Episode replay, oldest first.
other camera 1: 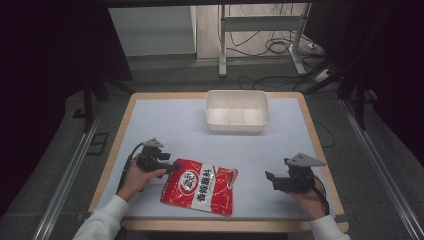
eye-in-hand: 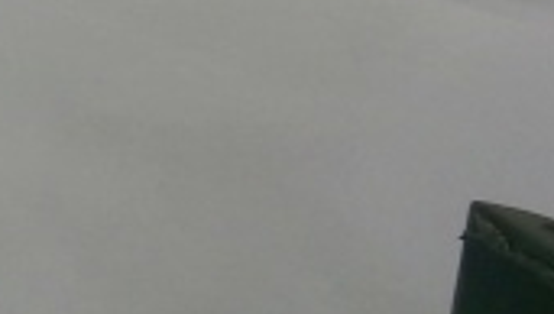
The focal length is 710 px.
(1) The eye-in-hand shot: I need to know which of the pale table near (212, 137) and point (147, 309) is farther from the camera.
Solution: pale table near (212, 137)
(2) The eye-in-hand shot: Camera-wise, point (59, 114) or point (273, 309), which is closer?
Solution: point (273, 309)
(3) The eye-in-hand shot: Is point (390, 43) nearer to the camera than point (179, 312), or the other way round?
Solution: point (179, 312)
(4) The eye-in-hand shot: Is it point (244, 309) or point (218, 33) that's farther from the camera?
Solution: point (218, 33)
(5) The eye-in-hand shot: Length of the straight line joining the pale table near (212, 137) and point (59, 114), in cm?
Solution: 4.4
